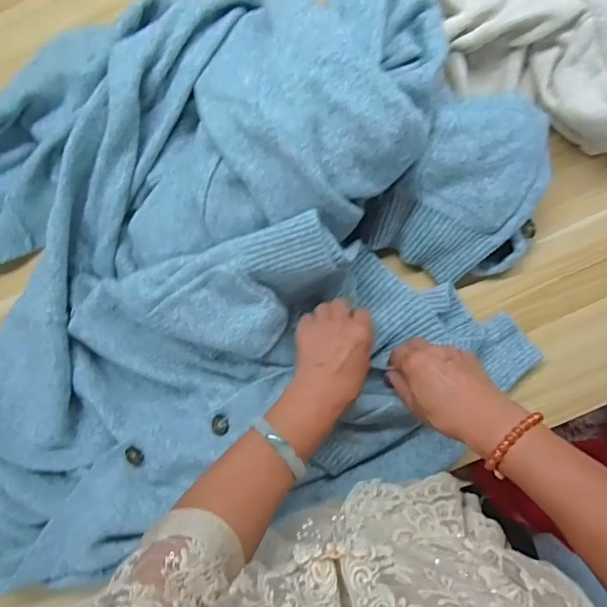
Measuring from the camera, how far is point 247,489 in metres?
0.38

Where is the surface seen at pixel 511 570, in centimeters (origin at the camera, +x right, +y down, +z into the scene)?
(14.9, 19.5, 36.7)

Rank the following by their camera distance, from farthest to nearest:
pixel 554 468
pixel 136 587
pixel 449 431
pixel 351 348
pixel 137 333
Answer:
pixel 137 333, pixel 351 348, pixel 449 431, pixel 554 468, pixel 136 587

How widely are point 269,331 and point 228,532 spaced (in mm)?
211

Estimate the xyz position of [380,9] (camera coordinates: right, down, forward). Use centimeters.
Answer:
(7.1, -28.3, 46.8)

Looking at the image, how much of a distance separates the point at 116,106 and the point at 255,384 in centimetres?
33.1

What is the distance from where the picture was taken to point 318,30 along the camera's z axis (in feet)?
1.45

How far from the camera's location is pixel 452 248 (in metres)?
0.55

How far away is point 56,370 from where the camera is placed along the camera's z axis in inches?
20.39

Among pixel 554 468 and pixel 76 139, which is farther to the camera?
pixel 76 139

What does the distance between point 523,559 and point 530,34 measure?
0.53m

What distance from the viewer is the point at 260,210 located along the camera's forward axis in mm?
477

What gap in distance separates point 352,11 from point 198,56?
166 millimetres

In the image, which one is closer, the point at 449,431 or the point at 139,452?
the point at 449,431

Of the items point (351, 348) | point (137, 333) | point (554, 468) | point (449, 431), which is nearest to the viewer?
point (554, 468)

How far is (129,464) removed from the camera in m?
0.52

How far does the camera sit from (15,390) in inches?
21.89

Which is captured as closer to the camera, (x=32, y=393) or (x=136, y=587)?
(x=136, y=587)

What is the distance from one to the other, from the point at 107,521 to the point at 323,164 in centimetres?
43.4

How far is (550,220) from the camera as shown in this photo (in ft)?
1.92

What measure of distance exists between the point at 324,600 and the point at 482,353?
345 millimetres

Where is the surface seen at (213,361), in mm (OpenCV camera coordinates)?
(-107, 67, 545)

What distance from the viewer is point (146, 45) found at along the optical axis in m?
0.49
